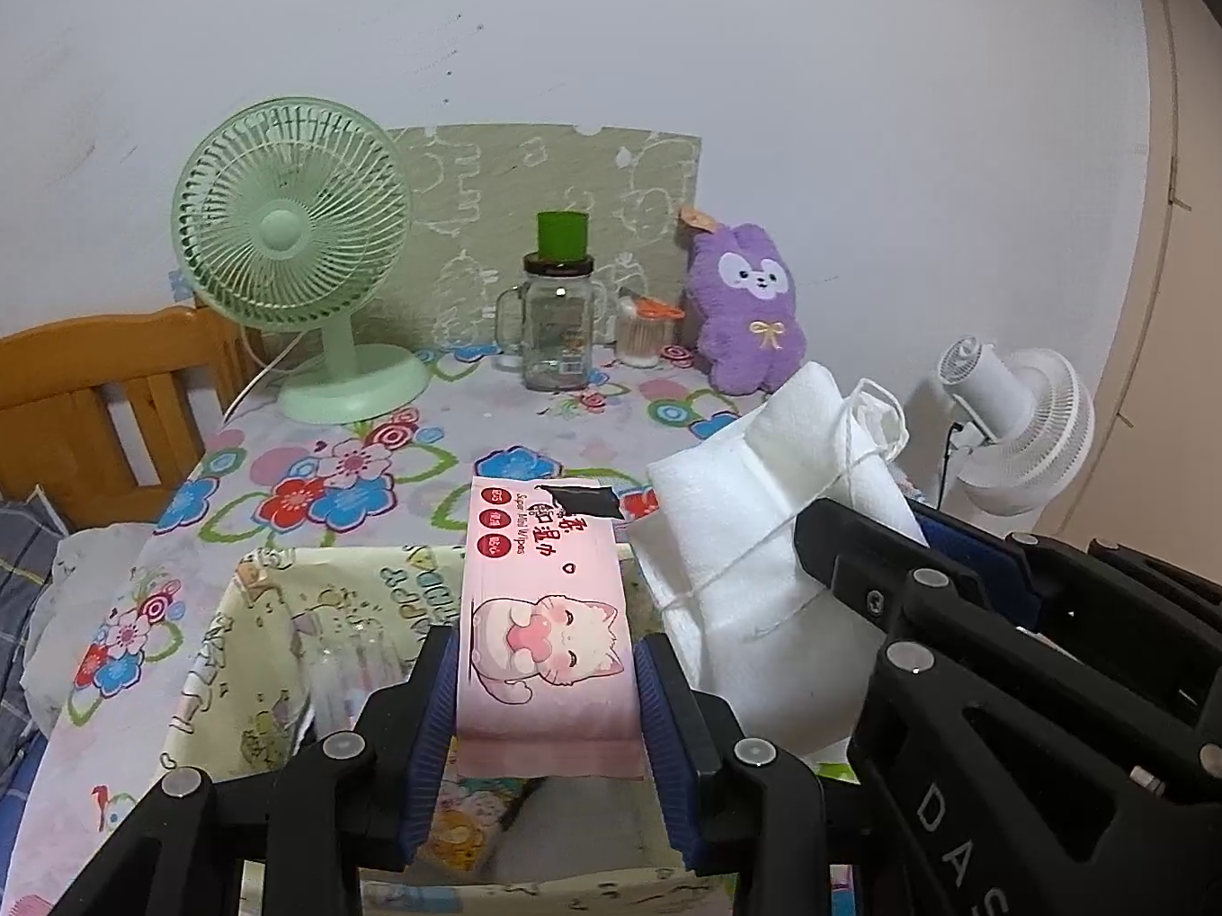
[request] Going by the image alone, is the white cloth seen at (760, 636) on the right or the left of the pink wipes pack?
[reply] right
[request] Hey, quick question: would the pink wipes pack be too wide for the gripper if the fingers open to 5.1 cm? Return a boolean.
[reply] false
